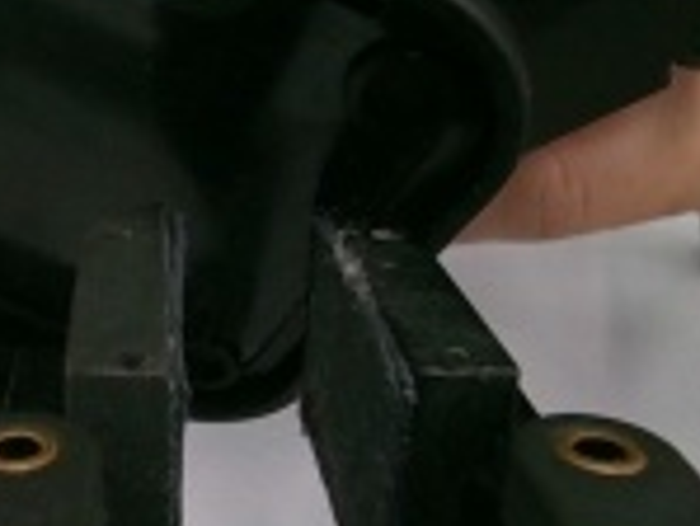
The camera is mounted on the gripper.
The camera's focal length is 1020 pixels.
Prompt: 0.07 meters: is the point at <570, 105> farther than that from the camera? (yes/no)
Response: Yes.

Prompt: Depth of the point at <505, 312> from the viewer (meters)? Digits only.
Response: 0.294

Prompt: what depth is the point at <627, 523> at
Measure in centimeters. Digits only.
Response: 6.9

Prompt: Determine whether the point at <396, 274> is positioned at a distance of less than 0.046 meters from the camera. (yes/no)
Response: No.

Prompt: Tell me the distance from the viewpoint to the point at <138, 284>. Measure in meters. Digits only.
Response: 0.086

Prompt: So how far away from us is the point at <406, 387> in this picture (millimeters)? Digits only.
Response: 78

